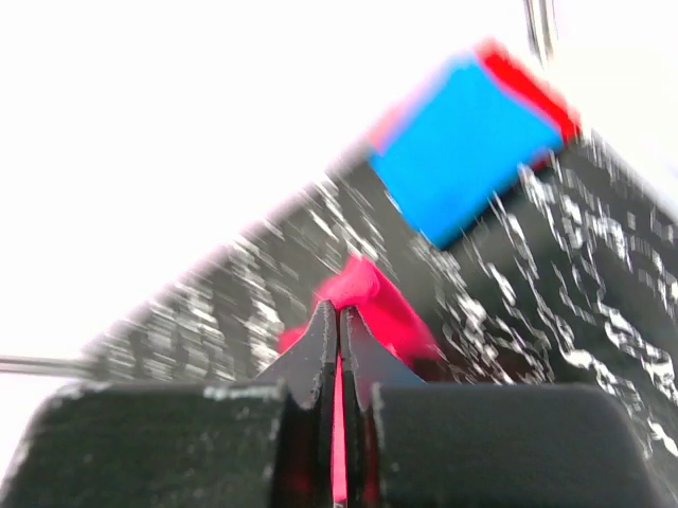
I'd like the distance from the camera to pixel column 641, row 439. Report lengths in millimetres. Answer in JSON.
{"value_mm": 441}
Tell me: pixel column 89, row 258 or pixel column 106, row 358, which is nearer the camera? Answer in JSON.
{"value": "pixel column 89, row 258"}
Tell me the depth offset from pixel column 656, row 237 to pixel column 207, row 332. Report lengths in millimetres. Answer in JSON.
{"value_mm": 327}
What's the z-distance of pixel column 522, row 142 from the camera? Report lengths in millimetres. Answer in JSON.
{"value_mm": 562}
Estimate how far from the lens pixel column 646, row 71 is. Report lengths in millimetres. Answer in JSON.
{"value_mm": 534}
